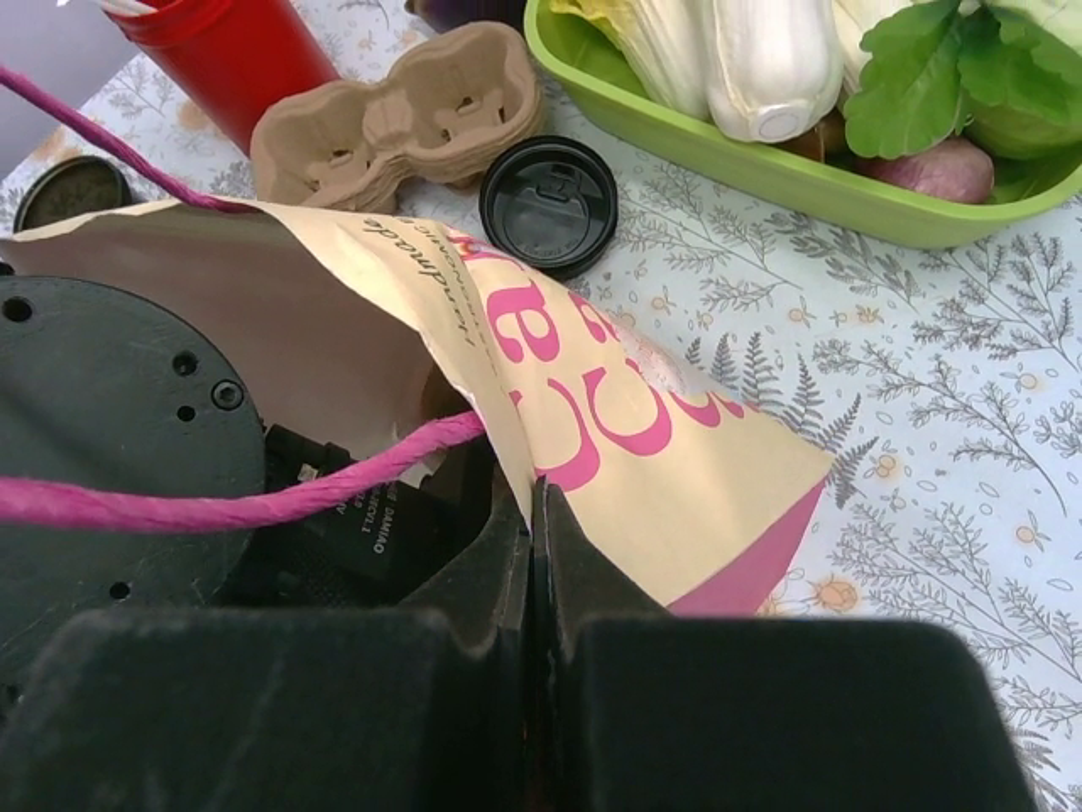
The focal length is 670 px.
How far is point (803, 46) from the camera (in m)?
0.316
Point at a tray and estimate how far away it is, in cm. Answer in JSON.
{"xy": [568, 46], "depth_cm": 48.4}
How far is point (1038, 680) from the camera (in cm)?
34.4
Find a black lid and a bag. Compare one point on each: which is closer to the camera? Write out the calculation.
Black lid: pixel (550, 203), depth ≈ 45.6 cm
Bag: pixel (688, 503), depth ≈ 16.5 cm
Depths: 16.5 < 45.6
Answer: bag
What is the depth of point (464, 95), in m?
0.495
